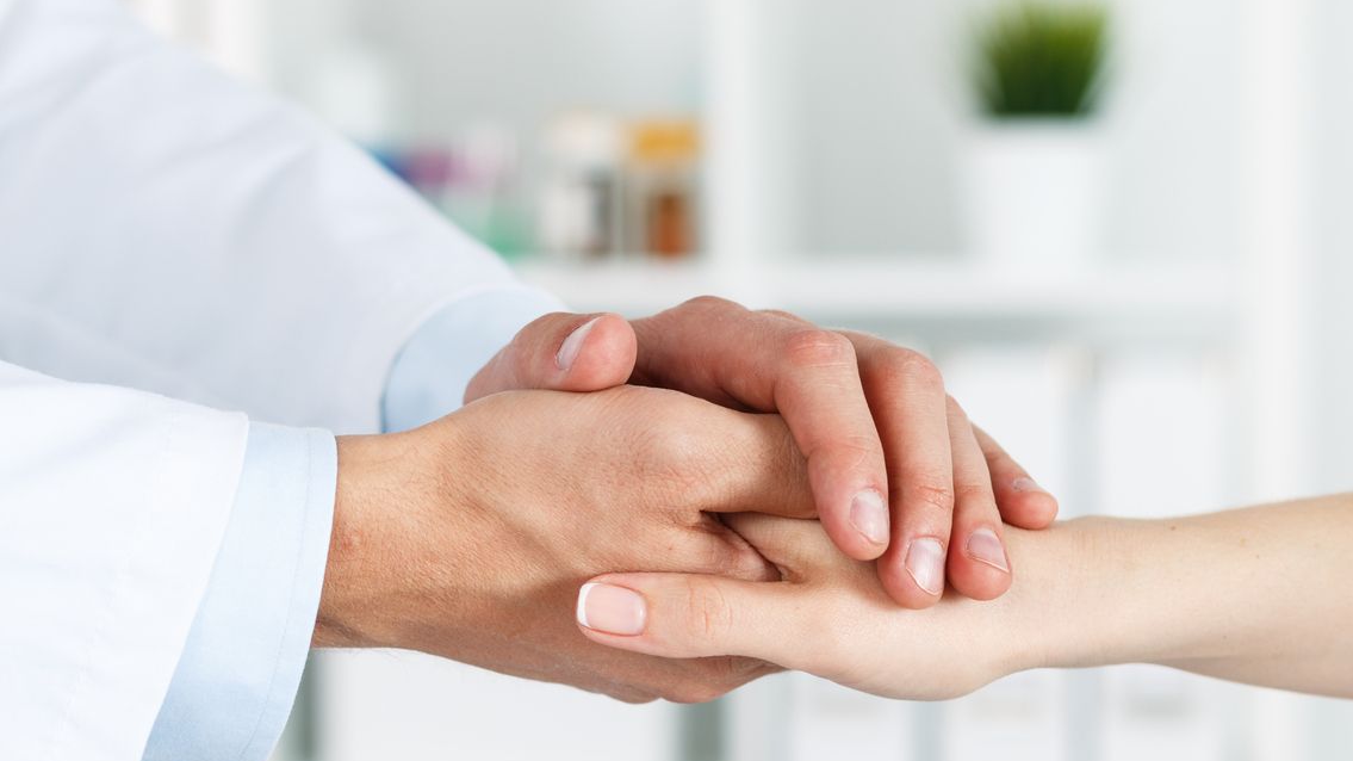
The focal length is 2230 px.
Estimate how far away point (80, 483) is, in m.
0.692
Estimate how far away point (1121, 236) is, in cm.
149.1
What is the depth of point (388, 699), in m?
1.351
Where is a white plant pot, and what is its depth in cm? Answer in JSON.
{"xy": [1034, 192], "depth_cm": 130.5}
